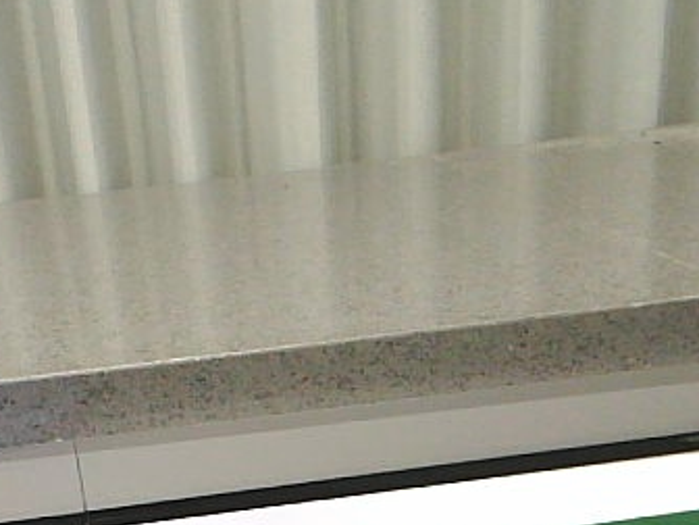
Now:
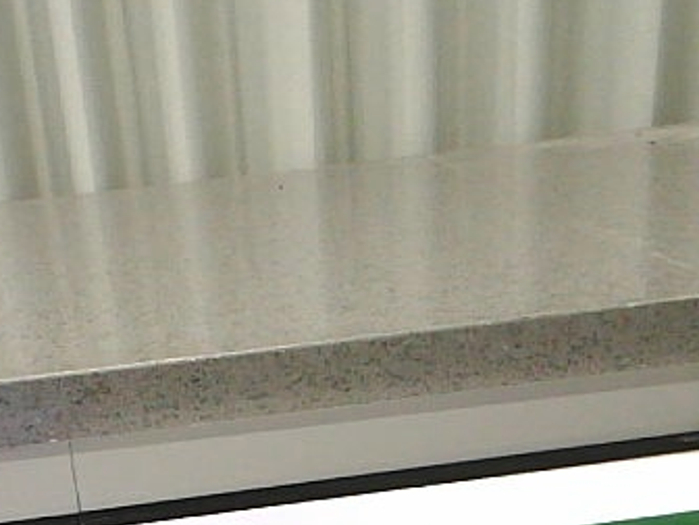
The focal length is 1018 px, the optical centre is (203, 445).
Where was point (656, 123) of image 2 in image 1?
[660, 124]
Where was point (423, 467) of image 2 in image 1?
[426, 467]
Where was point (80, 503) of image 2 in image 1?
[84, 502]
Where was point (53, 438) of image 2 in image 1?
[58, 437]
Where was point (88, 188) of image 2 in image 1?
[92, 188]
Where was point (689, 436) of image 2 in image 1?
[693, 436]
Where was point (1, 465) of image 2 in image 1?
[5, 465]
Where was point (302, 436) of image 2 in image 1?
[306, 436]
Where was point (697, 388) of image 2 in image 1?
out of view
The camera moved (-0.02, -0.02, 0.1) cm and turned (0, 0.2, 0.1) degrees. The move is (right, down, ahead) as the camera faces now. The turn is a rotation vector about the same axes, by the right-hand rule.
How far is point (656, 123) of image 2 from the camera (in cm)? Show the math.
Same point in image 1: (660, 124)
Lens distortion: small
Corrected for the turn = (660, 124) rotated by (0, -0.2, -0.1) degrees = (655, 124)
Parallax in x = 655 − 656 = -1 px, too small to triangulate
Depth by eye ≈ 102.5 cm
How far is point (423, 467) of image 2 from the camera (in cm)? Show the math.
Same point in image 1: (426, 467)
Lens distortion: small
Corrected for the turn = (426, 467) rotated by (0, -0.2, -0.1) degrees = (422, 467)
Parallax in x = 422 − 423 = -1 px, too small to triangulate
Depth by eye ≈ 59.1 cm
